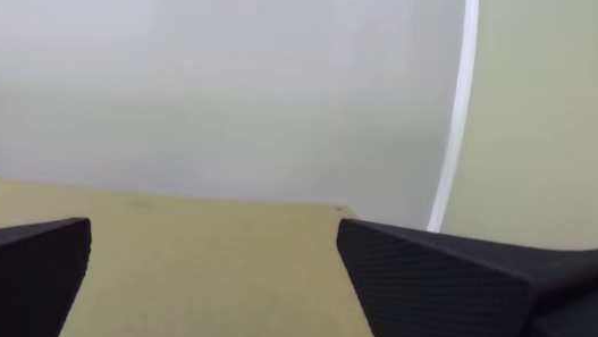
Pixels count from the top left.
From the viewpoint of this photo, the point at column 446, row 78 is 71 centimeters away.
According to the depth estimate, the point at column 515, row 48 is 63 centimeters from the camera.
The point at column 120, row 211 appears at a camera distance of 46 centimeters.
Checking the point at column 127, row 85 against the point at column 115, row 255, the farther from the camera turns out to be the point at column 127, row 85.
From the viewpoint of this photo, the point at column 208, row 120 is 61 centimeters away.
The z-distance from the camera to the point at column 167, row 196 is 53 centimeters.
